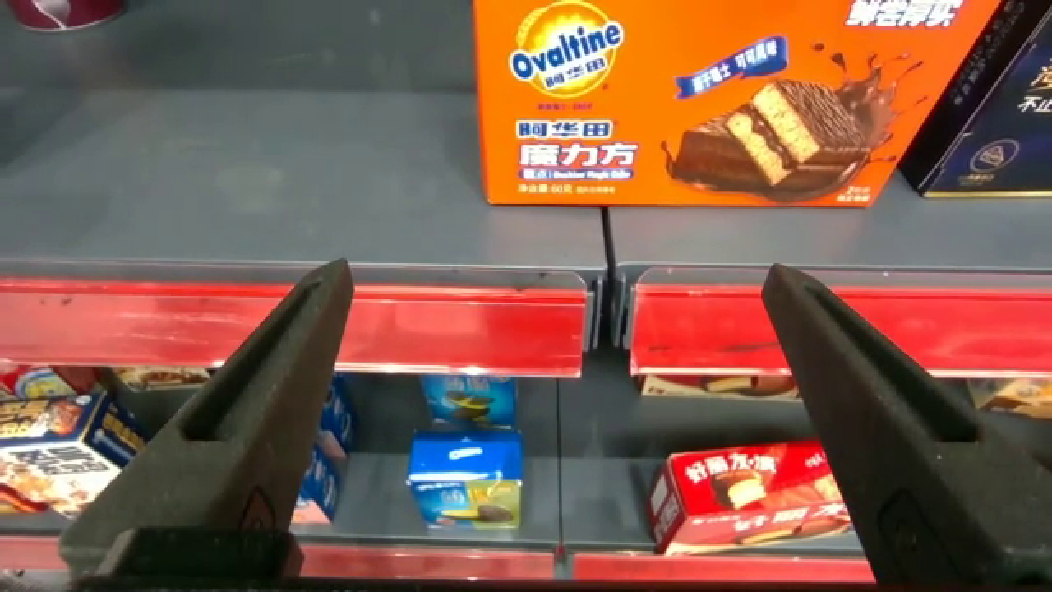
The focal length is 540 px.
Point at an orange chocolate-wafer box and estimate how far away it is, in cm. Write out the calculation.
Location: (691, 99)
Endpoints: (479, 103), (934, 103)
Apparent span = 934 - 479 = 455 px
Physical span: about 17.0 cm
Depth = focal length * physical span / apparent span = 540 * 17.0 / 455 = 20.2 cm
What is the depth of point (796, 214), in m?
0.236
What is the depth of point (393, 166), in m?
0.262
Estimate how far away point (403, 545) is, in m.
0.546
